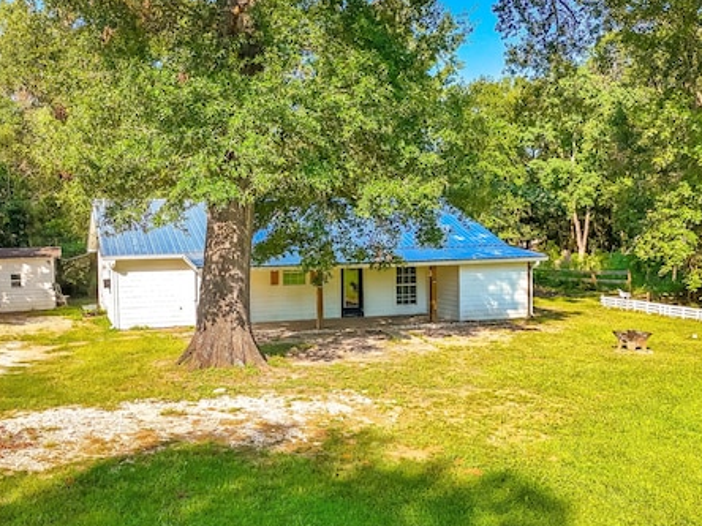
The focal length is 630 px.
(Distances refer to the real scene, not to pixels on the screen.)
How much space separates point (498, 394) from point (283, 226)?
611cm

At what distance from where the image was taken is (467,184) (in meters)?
13.4

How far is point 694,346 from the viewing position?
15.8 metres

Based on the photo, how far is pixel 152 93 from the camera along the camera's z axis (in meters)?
8.58

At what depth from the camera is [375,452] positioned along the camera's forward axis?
7.53 metres

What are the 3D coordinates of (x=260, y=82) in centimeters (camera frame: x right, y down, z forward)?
(-129, -255, 890)

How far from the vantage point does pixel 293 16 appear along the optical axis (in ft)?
30.5

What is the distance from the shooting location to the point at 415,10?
12611 millimetres

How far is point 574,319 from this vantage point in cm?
2090

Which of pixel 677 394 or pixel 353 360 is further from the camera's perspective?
pixel 353 360

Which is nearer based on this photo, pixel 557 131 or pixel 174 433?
pixel 174 433

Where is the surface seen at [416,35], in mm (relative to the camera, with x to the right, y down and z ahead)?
(1239, -4374, 12358)

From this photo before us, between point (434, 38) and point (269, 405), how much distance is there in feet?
24.3

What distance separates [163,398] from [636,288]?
22585 mm

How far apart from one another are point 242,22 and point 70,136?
3.55 meters

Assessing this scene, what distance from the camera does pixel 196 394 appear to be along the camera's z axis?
10360mm

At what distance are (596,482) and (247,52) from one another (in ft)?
27.8

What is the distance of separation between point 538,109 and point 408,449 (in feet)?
30.0

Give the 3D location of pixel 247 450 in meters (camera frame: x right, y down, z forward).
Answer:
(-1.25, 2.27, 7.54)

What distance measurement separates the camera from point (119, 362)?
1313 centimetres

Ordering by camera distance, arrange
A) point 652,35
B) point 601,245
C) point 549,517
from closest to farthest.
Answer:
point 549,517 → point 652,35 → point 601,245

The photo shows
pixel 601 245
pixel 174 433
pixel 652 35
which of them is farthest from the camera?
pixel 601 245

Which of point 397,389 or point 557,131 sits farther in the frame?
point 557,131
